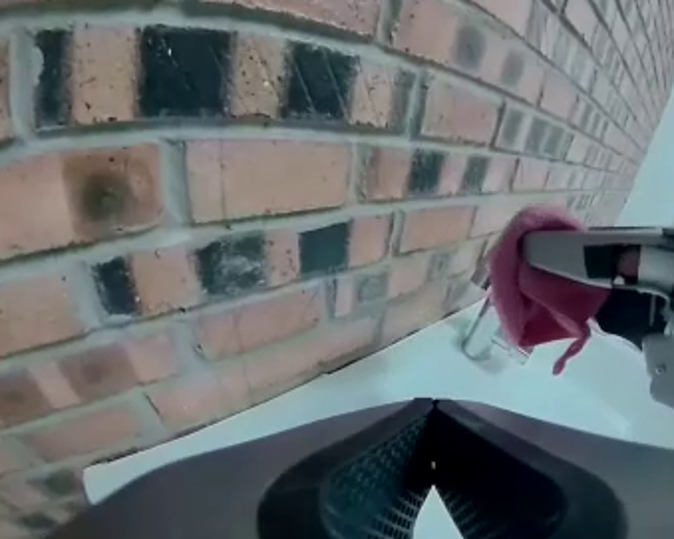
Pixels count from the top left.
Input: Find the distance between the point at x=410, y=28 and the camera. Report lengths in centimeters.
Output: 17.3
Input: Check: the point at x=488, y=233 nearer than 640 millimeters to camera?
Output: yes
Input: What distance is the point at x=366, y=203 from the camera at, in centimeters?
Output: 24.5
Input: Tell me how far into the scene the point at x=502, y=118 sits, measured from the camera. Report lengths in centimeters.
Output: 26.7
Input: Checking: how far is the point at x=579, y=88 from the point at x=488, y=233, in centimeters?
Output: 27.9
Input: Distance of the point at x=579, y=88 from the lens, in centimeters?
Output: 31.0
